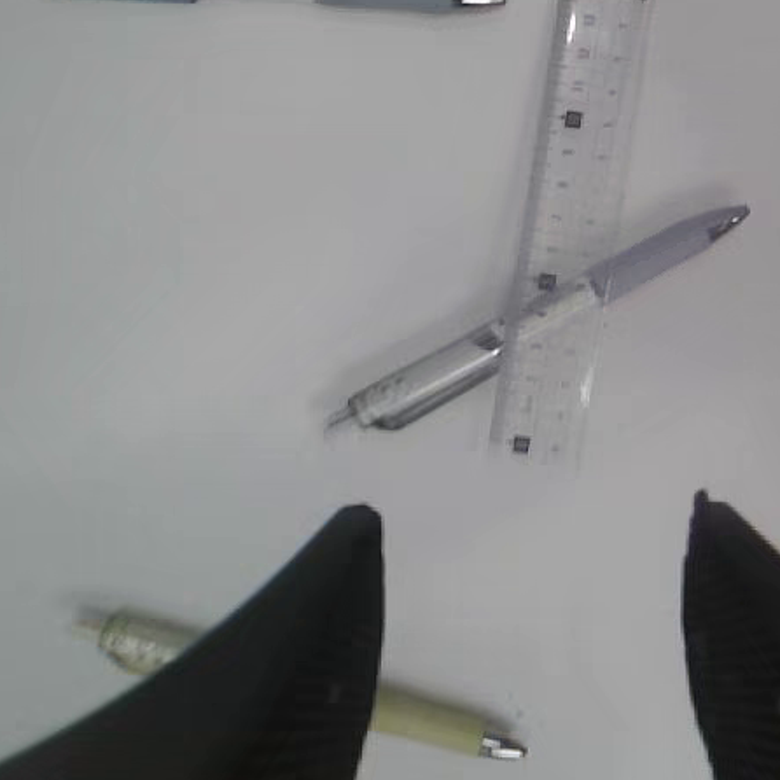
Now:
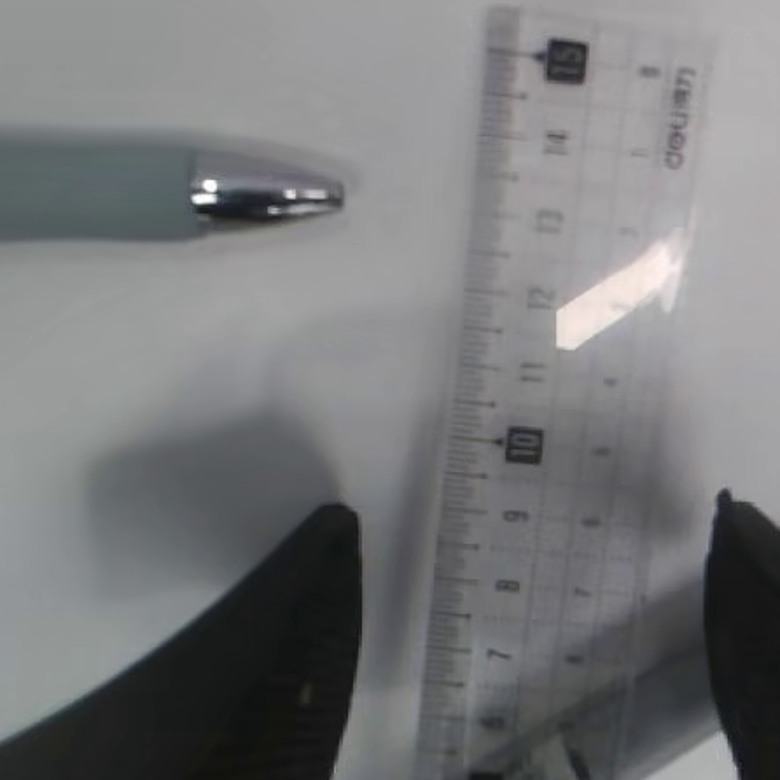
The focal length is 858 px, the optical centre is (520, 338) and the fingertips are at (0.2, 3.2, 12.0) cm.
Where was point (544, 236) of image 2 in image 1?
[587, 26]
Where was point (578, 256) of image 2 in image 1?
[601, 36]
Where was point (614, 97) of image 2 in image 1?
out of view
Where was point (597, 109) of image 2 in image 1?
out of view
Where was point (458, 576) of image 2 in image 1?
[541, 177]
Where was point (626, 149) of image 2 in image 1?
out of view
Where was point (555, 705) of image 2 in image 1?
[582, 242]
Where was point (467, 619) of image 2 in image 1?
[544, 199]
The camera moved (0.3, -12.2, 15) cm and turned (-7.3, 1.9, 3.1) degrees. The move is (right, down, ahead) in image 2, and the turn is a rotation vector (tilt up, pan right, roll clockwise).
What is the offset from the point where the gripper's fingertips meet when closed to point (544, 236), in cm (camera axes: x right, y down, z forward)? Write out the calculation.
Match in image 1: (587, 26)
Lens distortion: small
Without the rotation = (587, 26) rotated by (7.3, -1.9, -3.1) degrees = (540, -106)
Parallax in y = -106 - 236 = -342 px
Pixels from centre = -106 - 338 = -444 px
Depth = (focal length · move down - pixels from centre · move ahead) / parallax = (858 · (-12.2) - (-444) · 15) / (-342) = (-10467.6 - (-6660)) / (-342) = -3807.6 / (-342) = 11.1 cm
Right of the camera = (x - centre x) · depth / focal length = (544 - 520) · 11.1 / 858 = 0.3 cm
Down from the camera = (y - centre y) · depth / focal length = (236 - 338) · 11.1 / 858 = -1.3 cm
From the fingertips = (right, down, depth) - fingertips = (0.3, -1.3, 11.1) - (0.2, 3.2, 12.0) = (0.1, -4.5, -0.9) cm
Between the fingers? no
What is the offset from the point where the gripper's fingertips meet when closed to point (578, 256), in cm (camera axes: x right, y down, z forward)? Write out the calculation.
Match in image 1: (601, 36)
Lens distortion: small
Without the rotation = (601, 36) rotated by (7.3, -1.9, -3.1) degrees = (556, -96)
Parallax in y = -96 - 256 = -352 px
Pixels from centre = -96 - 338 = -434 px
Depth = (focal length · move down - pixels from centre · move ahead) / parallax = (858 · (-12.2) - (-434) · 15) / (-352) = (-10467.6 - (-6510)) / (-352) = -3957.6 / (-352) = 11.2 cm
Right of the camera = (x - centre x) · depth / focal length = (578 - 520) · 11.2 / 858 = 0.8 cm
Down from the camera = (y - centre y) · depth / focal length = (256 - 338) · 11.2 / 858 = -1.1 cm
From the fingertips = (right, down, depth) - fingertips = (0.8, -1.1, 11.2) - (0.2, 3.2, 12.0) = (0.6, -4.3, -0.8) cm
Between the fingers? no
